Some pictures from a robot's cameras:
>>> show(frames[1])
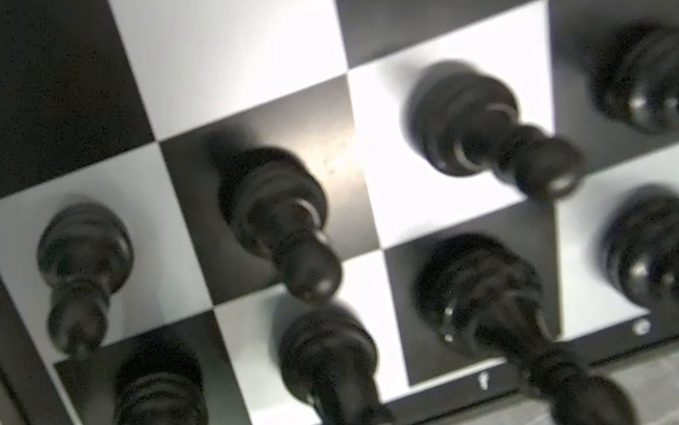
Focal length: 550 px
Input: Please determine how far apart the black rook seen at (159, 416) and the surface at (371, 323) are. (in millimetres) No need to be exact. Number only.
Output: 43
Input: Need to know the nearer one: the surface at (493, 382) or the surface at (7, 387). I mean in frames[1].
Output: surface at (7, 387)
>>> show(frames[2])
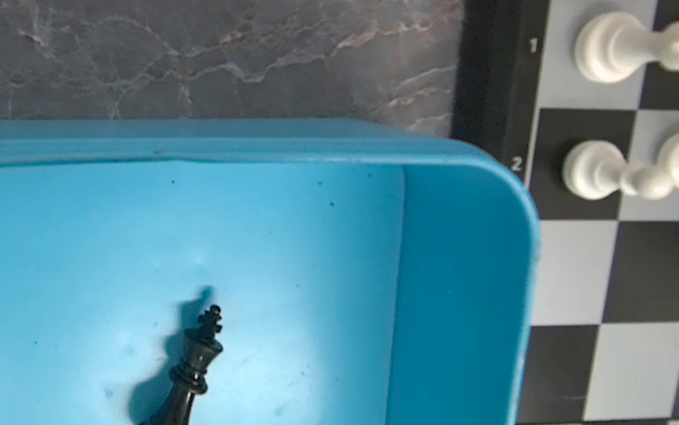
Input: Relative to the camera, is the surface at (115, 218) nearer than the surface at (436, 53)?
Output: Yes
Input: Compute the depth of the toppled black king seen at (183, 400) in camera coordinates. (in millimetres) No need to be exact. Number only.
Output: 163
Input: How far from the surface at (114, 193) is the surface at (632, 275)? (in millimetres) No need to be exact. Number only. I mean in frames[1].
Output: 91
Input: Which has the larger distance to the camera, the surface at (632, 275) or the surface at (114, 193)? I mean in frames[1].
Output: surface at (632, 275)
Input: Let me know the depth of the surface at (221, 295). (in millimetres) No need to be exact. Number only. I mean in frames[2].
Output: 171
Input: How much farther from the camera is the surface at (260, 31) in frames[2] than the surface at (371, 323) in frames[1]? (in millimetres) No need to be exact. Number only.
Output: 49
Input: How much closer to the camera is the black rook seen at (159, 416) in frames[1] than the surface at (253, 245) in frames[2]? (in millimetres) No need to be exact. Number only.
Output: 80
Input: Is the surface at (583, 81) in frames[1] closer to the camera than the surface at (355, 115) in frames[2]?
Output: Yes
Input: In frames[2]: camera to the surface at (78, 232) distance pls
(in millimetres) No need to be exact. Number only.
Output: 148
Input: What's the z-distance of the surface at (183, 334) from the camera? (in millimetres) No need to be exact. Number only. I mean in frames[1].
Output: 98
